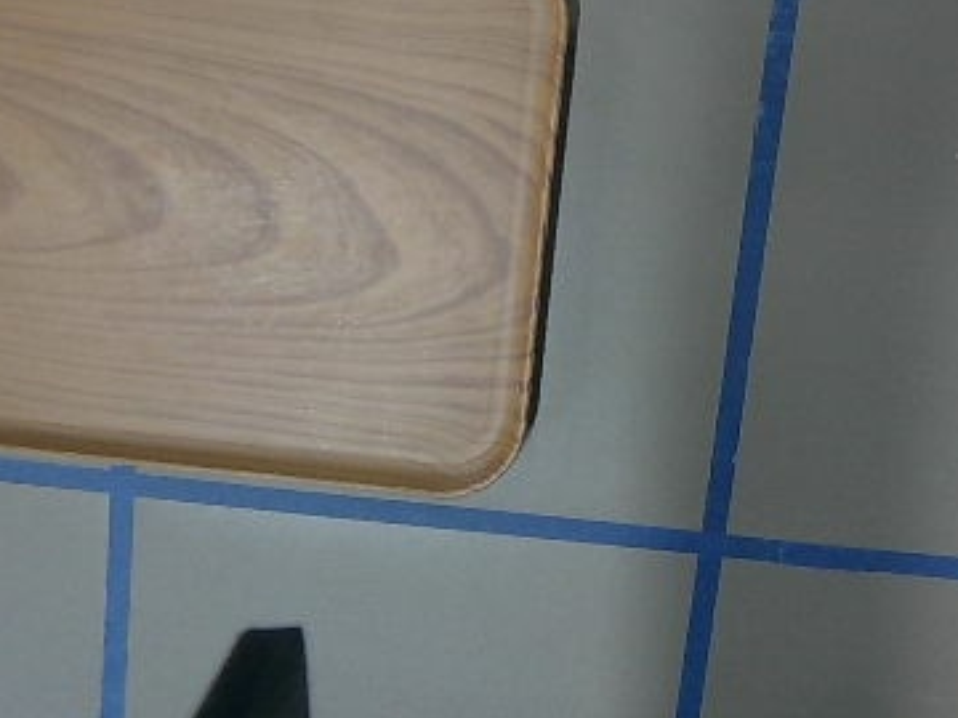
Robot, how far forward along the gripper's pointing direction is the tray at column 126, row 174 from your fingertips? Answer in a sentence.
Along the gripper's pointing direction, the tray at column 126, row 174 lies ahead of the fingertips by 32.5cm.
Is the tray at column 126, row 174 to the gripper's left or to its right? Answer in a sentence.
With the gripper as reference, the tray at column 126, row 174 sits to the left.
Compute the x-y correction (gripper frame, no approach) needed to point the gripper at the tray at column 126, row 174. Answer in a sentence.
Aligning the claw with the tray at column 126, row 174 in gripper coordinates takes 18.9cm to the left and 3.8cm up.
